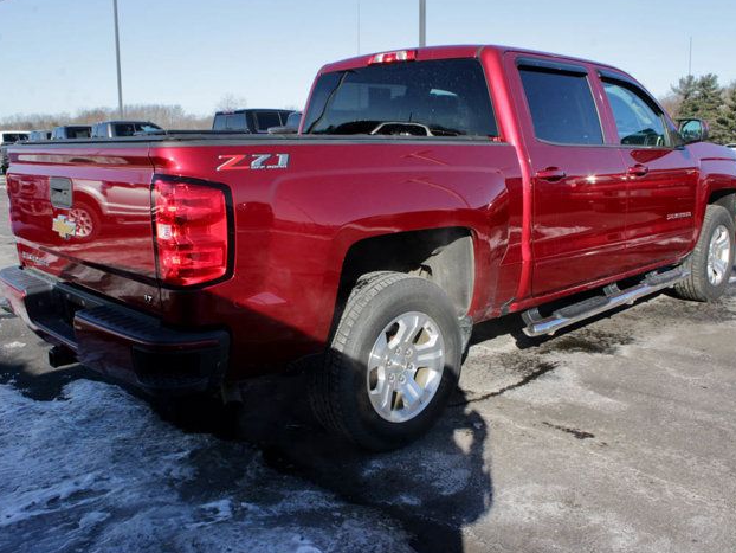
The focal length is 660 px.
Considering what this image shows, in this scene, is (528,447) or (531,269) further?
(531,269)

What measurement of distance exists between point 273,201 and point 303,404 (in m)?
1.65

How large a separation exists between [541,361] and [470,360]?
0.49 meters

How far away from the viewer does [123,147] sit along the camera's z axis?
2.65m

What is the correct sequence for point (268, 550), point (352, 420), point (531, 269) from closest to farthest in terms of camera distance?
point (268, 550) → point (352, 420) → point (531, 269)

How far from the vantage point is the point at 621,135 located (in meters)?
4.76

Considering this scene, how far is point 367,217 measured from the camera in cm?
293

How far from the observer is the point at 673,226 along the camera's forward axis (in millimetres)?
5273

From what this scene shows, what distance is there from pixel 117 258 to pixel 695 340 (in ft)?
14.2

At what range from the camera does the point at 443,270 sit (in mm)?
3701

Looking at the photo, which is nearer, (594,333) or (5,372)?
(5,372)

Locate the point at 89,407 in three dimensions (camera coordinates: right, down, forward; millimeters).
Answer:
(-1562, 737, 3735)

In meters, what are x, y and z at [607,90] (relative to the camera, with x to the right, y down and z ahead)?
(1.72, -1.33, 4.76)

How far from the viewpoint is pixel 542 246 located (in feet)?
12.8

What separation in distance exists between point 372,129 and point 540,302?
1536mm

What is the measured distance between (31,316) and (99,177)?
103 cm

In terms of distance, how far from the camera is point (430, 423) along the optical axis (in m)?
3.41

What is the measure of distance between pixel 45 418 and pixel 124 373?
1.33m

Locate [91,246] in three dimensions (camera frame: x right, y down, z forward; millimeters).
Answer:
(-1202, -129, 2899)

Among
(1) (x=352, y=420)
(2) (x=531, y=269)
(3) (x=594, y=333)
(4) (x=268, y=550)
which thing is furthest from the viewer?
(3) (x=594, y=333)

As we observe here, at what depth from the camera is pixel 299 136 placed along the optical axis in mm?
2874

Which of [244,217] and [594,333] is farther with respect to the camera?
[594,333]

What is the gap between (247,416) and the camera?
146 inches
